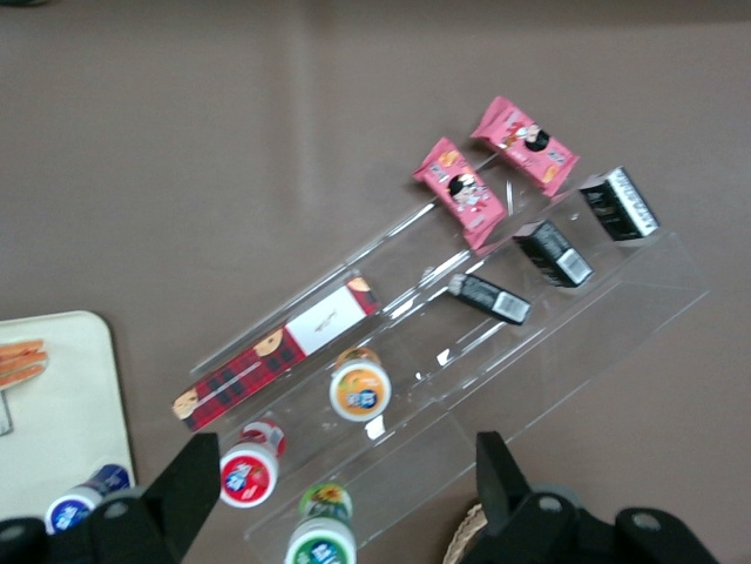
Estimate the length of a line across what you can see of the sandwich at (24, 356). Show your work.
True size ≈ 4.9 cm
Opposite edges: (24, 341), (24, 381)
Apparent size = 381 - 341 = 40 px
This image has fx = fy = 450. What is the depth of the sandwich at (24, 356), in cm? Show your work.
Distance from the camera = focal length * true size / apparent size = 450 * 4.9 / 40 = 55.1 cm
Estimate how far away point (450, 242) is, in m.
0.587
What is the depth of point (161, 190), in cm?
56.3
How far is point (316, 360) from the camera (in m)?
0.566
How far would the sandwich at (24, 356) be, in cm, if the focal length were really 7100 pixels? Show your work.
Distance from the camera = focal length * true size / apparent size = 7100 * 4.9 / 40 = 869.8 cm
